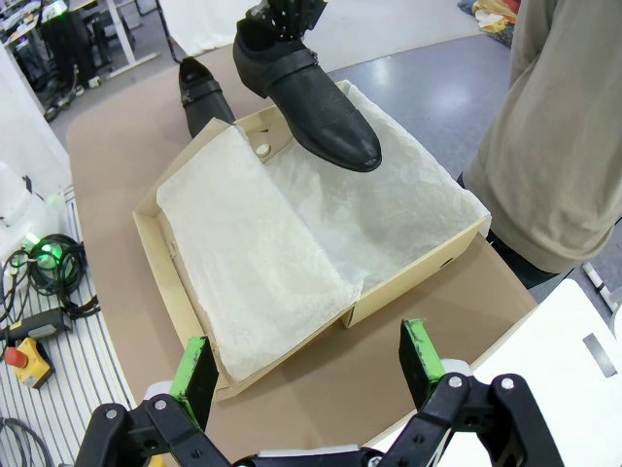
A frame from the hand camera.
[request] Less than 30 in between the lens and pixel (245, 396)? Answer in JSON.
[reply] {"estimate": true}
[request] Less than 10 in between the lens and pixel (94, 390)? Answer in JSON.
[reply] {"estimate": false}
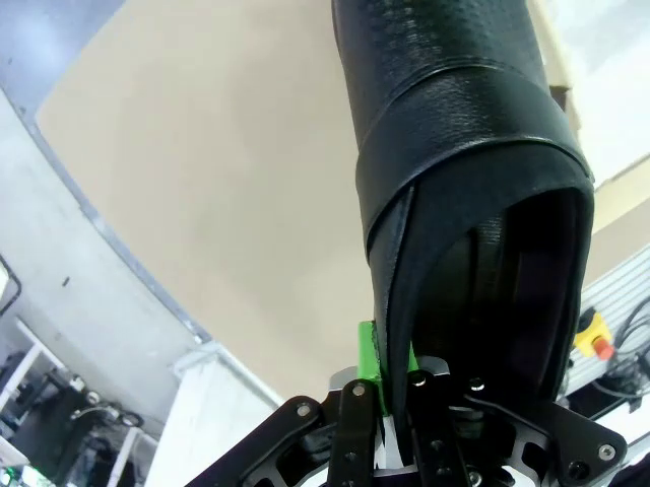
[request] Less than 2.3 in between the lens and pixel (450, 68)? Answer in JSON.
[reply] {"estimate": false}
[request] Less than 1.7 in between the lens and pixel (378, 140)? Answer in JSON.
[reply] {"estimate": false}
